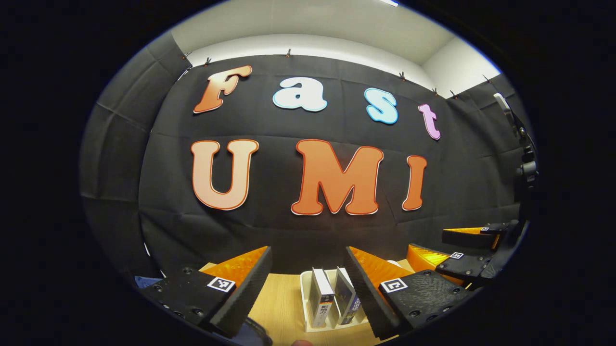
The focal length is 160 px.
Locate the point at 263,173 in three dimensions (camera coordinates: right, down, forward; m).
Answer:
(-0.169, -0.014, 0.565)

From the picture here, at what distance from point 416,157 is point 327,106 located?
1.660 ft

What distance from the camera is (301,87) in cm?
58.7

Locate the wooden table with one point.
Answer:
[280,300]

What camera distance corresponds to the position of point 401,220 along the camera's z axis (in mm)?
613

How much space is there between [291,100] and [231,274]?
2.219 ft

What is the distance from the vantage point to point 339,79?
601 mm

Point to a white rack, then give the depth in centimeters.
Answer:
(305, 284), 39.6 centimeters

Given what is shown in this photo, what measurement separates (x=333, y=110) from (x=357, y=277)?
65.2 centimetres

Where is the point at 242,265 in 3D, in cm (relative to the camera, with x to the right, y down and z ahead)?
(-5.2, 8.0, 9.5)

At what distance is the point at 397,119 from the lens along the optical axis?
0.622m

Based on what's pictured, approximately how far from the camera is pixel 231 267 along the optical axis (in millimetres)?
88

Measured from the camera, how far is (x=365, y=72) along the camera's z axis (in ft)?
2.042

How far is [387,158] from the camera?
60.6 cm

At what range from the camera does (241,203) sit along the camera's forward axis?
0.551m

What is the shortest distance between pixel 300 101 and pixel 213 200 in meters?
0.597
